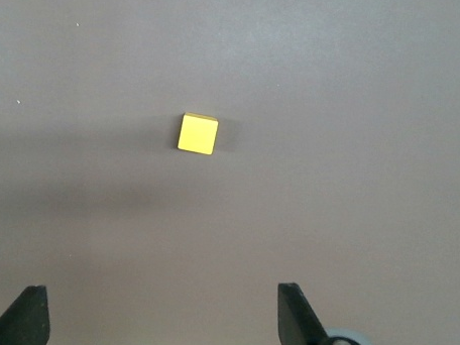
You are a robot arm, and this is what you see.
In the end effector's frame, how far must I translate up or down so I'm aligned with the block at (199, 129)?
Up 0.041 m
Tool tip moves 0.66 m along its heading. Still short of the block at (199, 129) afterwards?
Nope
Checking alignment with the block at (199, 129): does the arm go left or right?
Right
